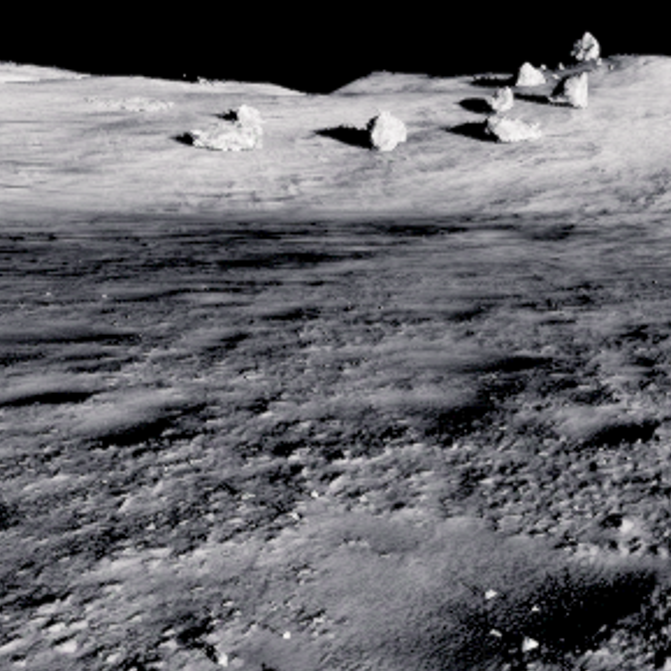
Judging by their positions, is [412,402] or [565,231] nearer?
[412,402]

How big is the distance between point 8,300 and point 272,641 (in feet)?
25.5

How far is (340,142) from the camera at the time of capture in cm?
4545

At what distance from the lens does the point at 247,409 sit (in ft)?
18.2

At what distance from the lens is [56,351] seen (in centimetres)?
704

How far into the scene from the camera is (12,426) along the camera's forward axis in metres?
5.15

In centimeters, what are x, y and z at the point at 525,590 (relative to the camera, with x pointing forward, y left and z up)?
(313, -84, -111)

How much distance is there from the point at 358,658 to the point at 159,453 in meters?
2.31

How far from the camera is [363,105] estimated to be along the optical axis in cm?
5475

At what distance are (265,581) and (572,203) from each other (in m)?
31.8

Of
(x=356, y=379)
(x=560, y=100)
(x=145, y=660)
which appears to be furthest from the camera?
(x=560, y=100)

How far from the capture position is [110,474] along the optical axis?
439 cm

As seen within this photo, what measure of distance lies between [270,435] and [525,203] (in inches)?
1176

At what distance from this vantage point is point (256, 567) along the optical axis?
11.1ft

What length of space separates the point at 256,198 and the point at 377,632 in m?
33.3

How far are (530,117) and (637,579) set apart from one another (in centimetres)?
5192

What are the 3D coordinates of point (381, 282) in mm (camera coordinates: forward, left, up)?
(12078, -821, 865)

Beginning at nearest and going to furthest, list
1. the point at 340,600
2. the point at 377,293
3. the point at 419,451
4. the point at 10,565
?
the point at 340,600 → the point at 10,565 → the point at 419,451 → the point at 377,293

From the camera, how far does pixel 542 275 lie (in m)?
13.5

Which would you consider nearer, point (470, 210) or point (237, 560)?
point (237, 560)

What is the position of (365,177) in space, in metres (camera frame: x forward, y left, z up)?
(38.94, -1.81, 8.19)

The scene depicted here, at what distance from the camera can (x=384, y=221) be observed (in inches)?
1038

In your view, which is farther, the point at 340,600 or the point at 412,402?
the point at 412,402
